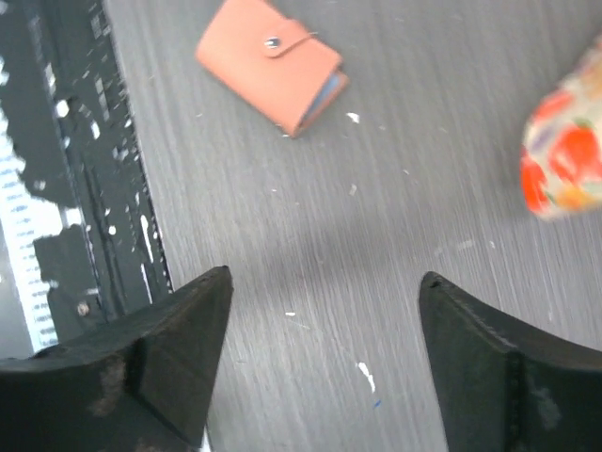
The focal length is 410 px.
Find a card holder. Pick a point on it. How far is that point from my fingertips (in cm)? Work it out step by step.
Where the fingertips would meet: pixel (323, 280), depth ~ 14.9 cm
Card holder: pixel (261, 51), depth ~ 33.6 cm
Forward = object depth - fingertip depth = 33.6 - 14.9 = 18.7 cm
Right of the fingertips ~ -5.6 cm
Down from the fingertips ~ -16.7 cm
Total distance = sqrt(forward**2 + right**2 + down**2) = sqrt(18.7**2 + (-5.6)**2 + (-16.7)**2) = 25.7 cm
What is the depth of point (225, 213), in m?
0.36
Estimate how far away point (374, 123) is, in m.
0.37
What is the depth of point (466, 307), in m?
0.11
